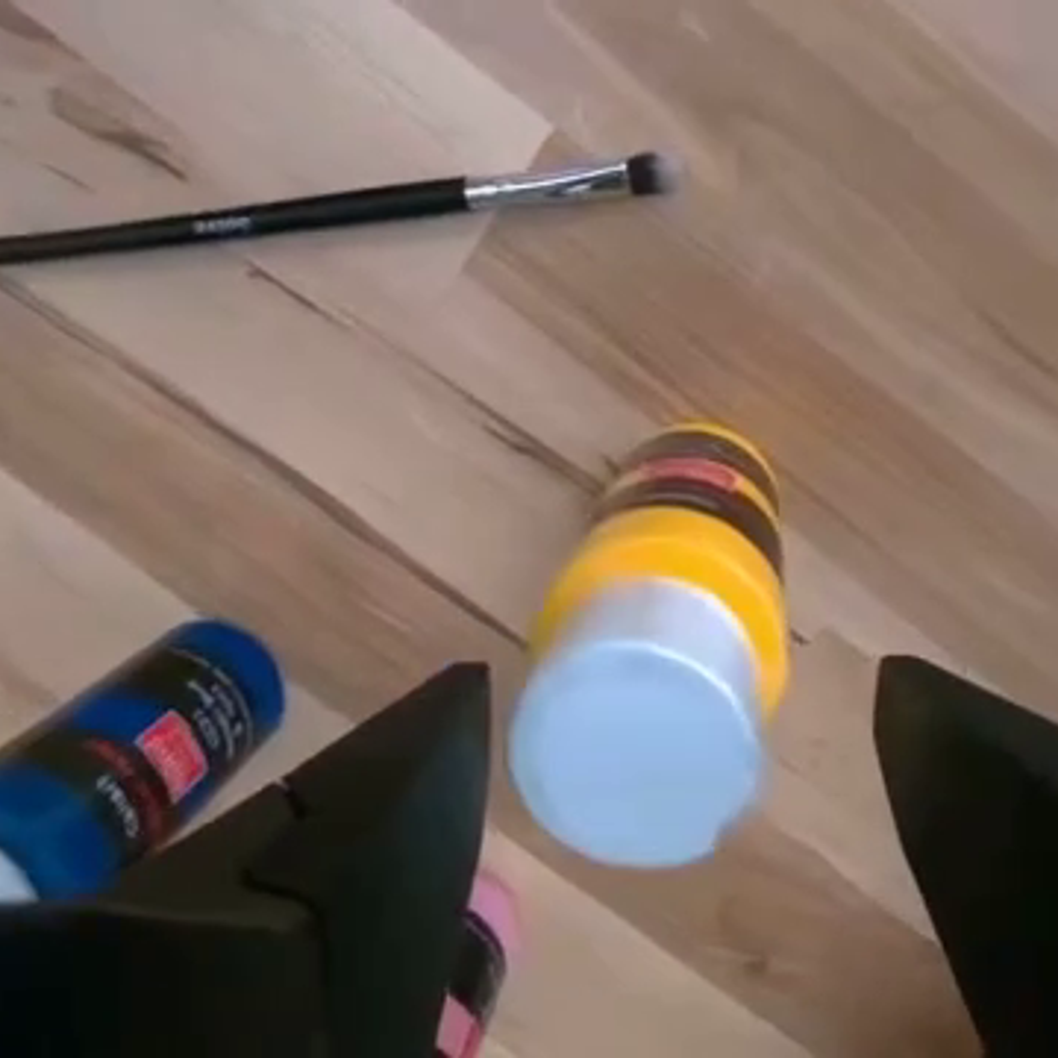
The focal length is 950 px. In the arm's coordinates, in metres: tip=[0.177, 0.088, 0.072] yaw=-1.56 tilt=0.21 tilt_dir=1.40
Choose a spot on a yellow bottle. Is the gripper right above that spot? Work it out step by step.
Yellow bottle: at (659, 639)
Where the gripper would land: (698, 692)
Offset right in the picture: about -0.004 m
Offset up in the picture: about 0.011 m
Picture right, in the arm's axes = (cos(yaw), sin(yaw)) = (cos(-1.56), sin(-1.56)) = (0.011, -1.000)
Picture up, in the arm's axes = (-sin(yaw), cos(yaw)) = (1.000, 0.011)
Move = offset right * picture right + offset up * picture up = -0.004 * (0.011, -1.000) + 0.011 * (1.000, 0.011) = (0.011, 0.004) m
Goal = tip + move = (0.177, 0.088) + (0.011, 0.004) = (0.188, 0.092) m
Length of the move = sqrt(0.011^2 + 0.004^2) = 0.012 m
Lined up (within 0.02 m)? 0.012 < 0.02, so yes
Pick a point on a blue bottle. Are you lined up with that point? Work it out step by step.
Blue bottle: at (92, 771)
Where the gripper would land: (698, 692)
Offset right in the picture: about -0.105 m
Offset up in the picture: about -0.038 m
Picture right, in the arm's axes = (cos(yaw), sin(yaw)) = (cos(-1.56), sin(-1.56)) = (0.011, -1.000)
Picture up, in the arm's axes = (-sin(yaw), cos(yaw)) = (1.000, 0.011)
Move = offset right * picture right + offset up * picture up = -0.105 * (0.011, -1.000) + (-0.038) * (1.000, 0.011) = (-0.039, 0.105) m
Goal = tip + move = (0.177, 0.088) + (-0.039, 0.105) = (0.138, 0.193) m
Length of the move = sqrt((-0.039)^2 + 0.105^2) = 0.112 m
Lined up (within 0.02 m)? 0.112 >= 0.02, so no
